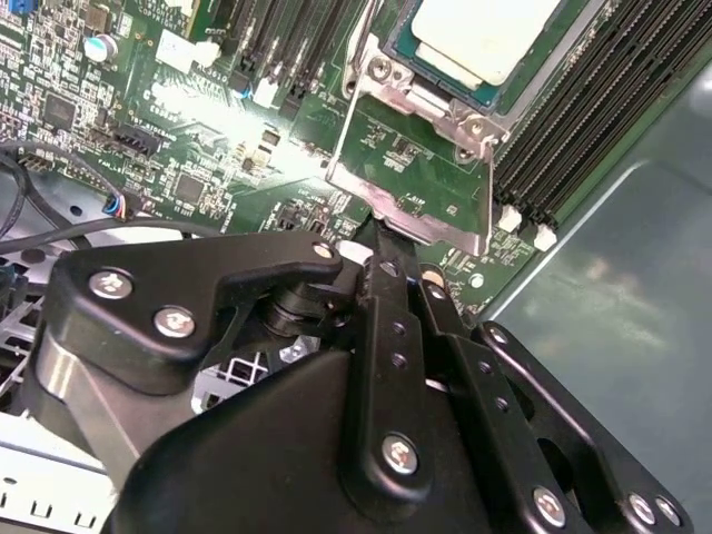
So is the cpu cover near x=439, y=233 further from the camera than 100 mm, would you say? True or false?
True

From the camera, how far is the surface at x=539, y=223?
199 mm

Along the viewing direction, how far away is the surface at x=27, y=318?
205 mm

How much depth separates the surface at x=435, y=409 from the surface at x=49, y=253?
151 mm

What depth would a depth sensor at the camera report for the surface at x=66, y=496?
191 mm

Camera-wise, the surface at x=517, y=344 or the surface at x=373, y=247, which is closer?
The surface at x=517, y=344

